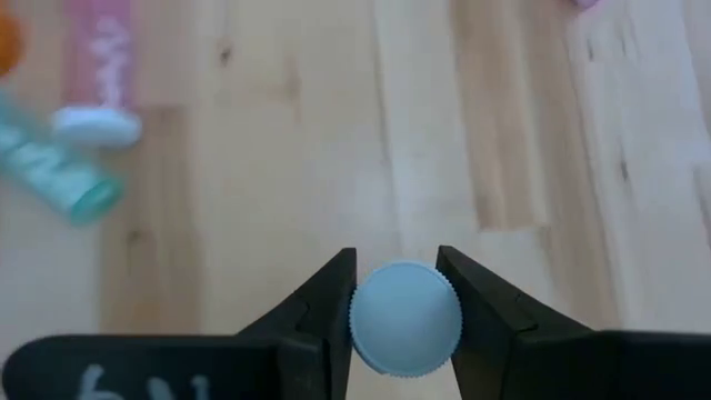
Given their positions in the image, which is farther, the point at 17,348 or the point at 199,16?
the point at 199,16

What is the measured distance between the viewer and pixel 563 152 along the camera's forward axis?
208 mm

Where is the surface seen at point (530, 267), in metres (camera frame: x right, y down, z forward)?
(0.091, 0.035, 0.193)

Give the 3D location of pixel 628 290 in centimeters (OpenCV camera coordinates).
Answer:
(15.4, 5.1, 20.4)

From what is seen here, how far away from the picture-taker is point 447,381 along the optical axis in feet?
0.57

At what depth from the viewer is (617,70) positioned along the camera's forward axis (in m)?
0.23

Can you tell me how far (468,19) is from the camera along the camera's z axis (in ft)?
0.68

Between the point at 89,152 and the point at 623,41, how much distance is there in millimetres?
310

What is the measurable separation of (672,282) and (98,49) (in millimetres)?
324

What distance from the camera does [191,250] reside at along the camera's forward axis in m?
0.16

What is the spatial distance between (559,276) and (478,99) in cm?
10.7

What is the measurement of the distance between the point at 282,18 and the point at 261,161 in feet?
0.25

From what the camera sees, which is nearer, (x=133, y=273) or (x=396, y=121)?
(x=133, y=273)

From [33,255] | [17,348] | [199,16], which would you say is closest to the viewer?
[17,348]

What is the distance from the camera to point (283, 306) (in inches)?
2.71

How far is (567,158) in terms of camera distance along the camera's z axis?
0.21 metres

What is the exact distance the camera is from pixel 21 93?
5.91 inches
